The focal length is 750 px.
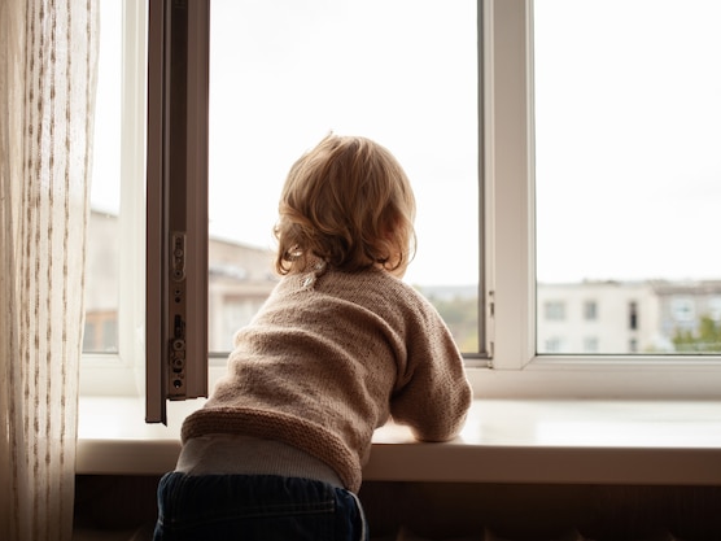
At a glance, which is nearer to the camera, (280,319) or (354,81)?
(280,319)

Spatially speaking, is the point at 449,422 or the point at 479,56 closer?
the point at 449,422

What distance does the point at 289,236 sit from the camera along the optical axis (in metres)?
1.14

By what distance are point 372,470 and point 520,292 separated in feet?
1.70

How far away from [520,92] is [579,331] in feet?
1.56

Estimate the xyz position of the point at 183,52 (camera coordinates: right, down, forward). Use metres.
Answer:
(-0.23, -0.29, 0.99)

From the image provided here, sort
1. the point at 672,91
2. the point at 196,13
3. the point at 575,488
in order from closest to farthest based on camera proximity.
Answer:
the point at 196,13, the point at 575,488, the point at 672,91

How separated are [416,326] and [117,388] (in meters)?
0.66

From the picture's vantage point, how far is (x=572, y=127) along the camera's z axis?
147 cm

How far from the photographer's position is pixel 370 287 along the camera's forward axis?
1099mm

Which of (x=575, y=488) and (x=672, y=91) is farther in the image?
(x=672, y=91)

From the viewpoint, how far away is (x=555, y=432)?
113 centimetres

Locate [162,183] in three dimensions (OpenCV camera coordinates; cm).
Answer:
(-26, -11, 99)

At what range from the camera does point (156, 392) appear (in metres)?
1.01

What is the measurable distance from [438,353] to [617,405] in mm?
448

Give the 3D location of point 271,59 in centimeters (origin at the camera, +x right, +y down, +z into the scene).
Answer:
(-18, -43, 151)

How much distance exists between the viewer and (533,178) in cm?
144

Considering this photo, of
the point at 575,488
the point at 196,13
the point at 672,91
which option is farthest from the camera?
the point at 672,91

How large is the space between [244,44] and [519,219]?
25.7 inches

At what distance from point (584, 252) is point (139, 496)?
94 centimetres

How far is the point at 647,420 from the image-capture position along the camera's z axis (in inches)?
47.9

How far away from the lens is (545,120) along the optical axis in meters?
1.46

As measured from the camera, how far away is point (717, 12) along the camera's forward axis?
4.75ft
